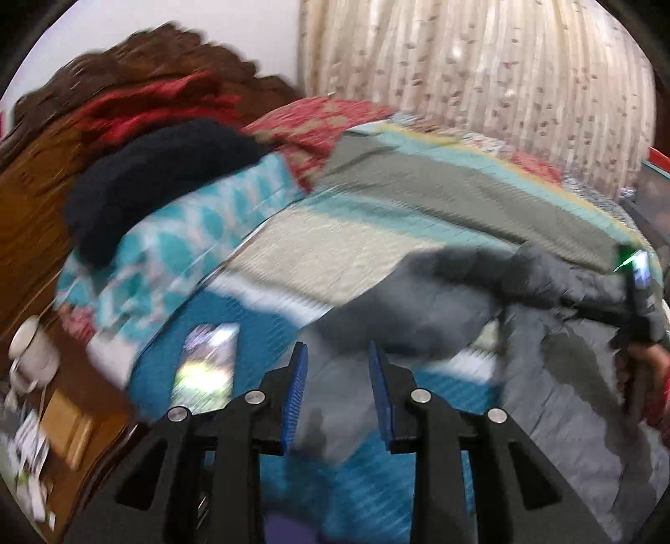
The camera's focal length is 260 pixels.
I'm trying to figure out how much farther back the point at (194, 210) is than the point at (528, 356). Any idea? Answer in cm. 10.7 cm
I'm trying to figure out how much farther back the point at (306, 314) is than the point at (277, 416). Any idea? Answer in cm. 28.3 cm
I'm trying to figure out how much farther back the point at (209, 274) is than the point at (410, 391). Any idea? Answer in cm. 30.9 cm
Could you check if the point at (369, 279) is closer to the camera than 19 cm? Yes or no? No
From the point at (194, 210), how far is the point at (277, 416)? Answer in cm. 40.0 cm
